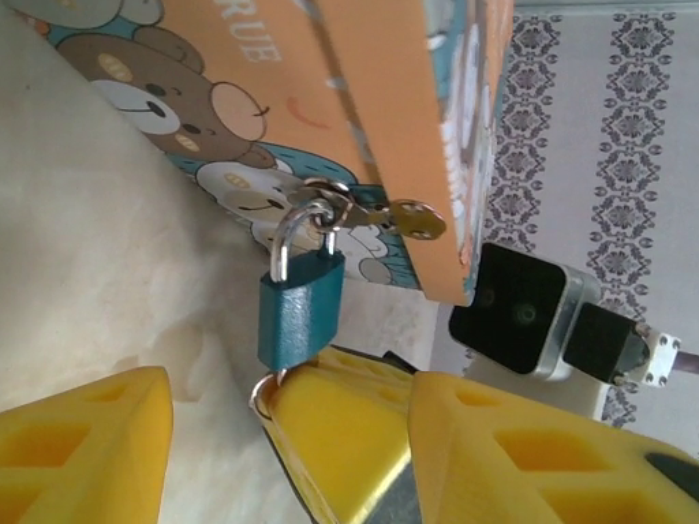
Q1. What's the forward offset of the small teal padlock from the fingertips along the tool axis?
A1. About 0.037 m along the axis.

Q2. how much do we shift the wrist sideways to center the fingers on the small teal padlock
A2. Should be 0.003 m to the right.

